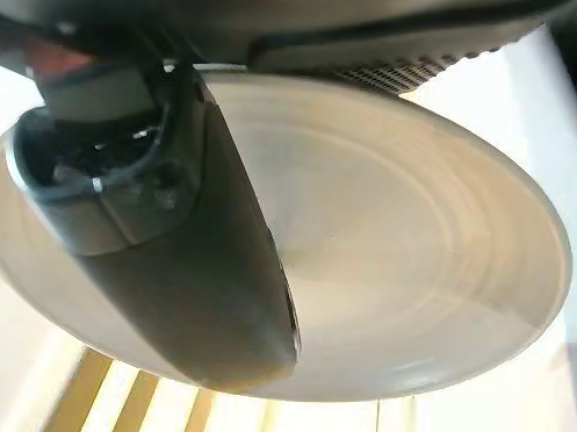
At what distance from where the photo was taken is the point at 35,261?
13.8 cm

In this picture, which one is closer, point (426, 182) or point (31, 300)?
point (426, 182)

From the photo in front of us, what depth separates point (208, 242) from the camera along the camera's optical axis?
0.198 feet

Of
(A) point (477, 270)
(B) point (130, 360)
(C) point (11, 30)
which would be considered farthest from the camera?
(B) point (130, 360)

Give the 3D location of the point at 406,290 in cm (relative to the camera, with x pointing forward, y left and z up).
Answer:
(15.3, -5.2, -3.3)

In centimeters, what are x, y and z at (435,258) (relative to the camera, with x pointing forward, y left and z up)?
(13.5, -5.7, -1.7)

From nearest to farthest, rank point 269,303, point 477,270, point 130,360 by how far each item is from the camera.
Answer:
point 269,303
point 477,270
point 130,360

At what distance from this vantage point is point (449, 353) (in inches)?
6.46

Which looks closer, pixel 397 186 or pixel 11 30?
pixel 11 30

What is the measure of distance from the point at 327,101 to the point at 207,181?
33 mm

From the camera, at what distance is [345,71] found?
0.067m

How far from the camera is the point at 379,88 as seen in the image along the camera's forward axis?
75 mm

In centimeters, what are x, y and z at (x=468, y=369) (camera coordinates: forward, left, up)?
(16.3, -8.6, -7.3)

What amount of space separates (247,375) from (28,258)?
0.106 metres

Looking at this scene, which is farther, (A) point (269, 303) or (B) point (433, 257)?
(B) point (433, 257)

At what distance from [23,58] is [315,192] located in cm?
8.0

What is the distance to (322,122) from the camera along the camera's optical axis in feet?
0.269

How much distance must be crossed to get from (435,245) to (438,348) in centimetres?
6.8

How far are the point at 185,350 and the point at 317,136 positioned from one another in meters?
0.059

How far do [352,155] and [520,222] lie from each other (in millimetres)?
55

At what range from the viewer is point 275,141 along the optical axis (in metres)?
0.091

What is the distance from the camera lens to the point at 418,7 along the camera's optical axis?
5.2cm

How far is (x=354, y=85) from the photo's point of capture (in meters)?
0.073
